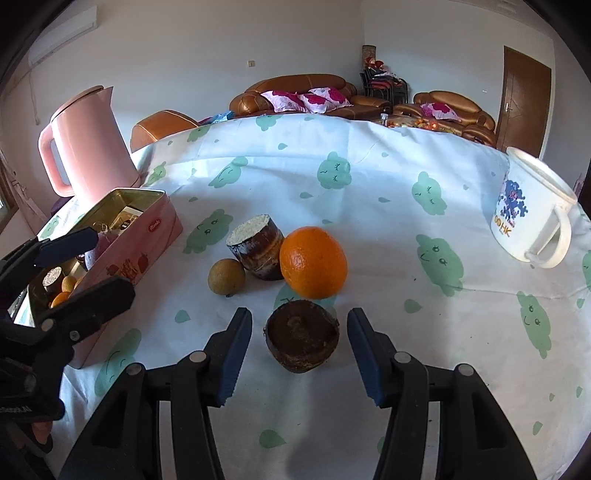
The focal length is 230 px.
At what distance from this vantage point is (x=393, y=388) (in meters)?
0.061

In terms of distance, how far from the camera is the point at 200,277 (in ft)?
0.573

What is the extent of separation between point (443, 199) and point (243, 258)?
0.782 feet

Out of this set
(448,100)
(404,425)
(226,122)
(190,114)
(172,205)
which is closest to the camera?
(404,425)

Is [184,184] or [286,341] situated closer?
[286,341]

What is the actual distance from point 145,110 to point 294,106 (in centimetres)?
156.7

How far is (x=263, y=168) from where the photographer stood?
285 mm

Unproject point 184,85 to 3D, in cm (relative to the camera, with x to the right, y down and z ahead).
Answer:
(-119.8, -178.3, 167.4)

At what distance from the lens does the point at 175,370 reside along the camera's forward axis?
0.212ft

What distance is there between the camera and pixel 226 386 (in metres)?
0.071

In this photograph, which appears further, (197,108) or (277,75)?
(277,75)

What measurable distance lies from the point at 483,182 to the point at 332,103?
8.820ft

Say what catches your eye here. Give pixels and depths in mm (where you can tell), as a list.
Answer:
- dark brown round fruit [301, 338]: 111 mm
- pink kettle [88, 147]
- small yellow-green fruit [226, 281]: 149 mm
- tin box [147, 236]: 179 mm
- white printed mug [528, 218]

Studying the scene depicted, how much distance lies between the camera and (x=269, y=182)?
0.263 metres

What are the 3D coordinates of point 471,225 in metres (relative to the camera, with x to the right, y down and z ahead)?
(0.192, -0.033, 0.197)

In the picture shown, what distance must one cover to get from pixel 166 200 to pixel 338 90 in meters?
3.410

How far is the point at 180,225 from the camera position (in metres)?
0.219

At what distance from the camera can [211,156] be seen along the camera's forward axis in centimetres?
31.6
